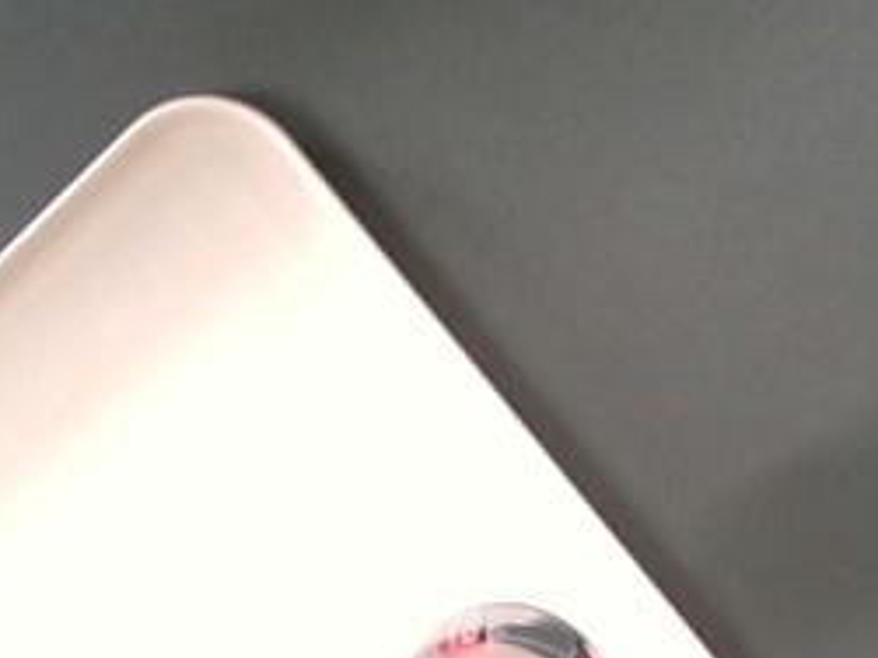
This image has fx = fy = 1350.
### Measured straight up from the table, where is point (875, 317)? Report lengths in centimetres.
It's 0.0 centimetres up.

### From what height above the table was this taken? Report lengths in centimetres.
The camera is at 41.0 centimetres.

